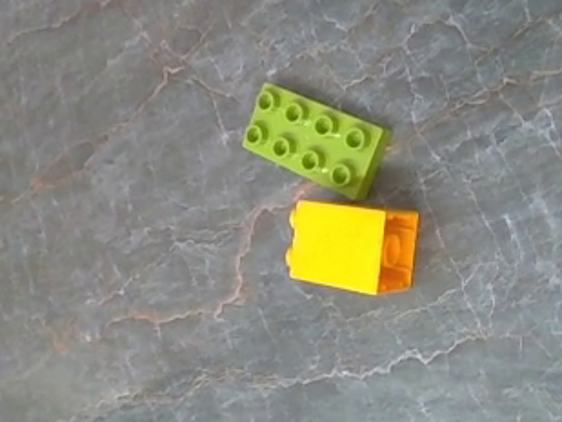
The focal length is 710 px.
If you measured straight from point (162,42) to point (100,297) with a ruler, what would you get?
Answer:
Looks like 14.6 centimeters.
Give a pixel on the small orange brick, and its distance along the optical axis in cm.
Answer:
(351,250), 27.4 centimeters
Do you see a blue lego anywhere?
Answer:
no
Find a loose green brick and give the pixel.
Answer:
(317,135)
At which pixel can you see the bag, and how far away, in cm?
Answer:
I can't tell, because I don't see any bag.
